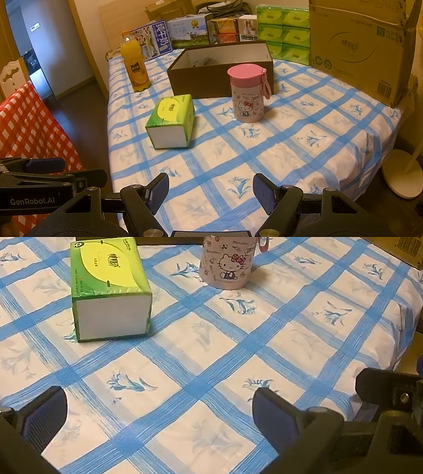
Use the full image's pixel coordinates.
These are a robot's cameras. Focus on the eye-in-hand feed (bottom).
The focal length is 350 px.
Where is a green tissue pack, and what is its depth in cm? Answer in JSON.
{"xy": [110, 287], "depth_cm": 42.1}
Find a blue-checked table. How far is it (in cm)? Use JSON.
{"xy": [216, 385], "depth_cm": 41.9}
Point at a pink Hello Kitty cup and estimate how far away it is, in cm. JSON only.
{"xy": [233, 240], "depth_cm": 51.0}
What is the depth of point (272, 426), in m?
0.11
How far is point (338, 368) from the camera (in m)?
0.44
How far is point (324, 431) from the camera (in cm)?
7.9
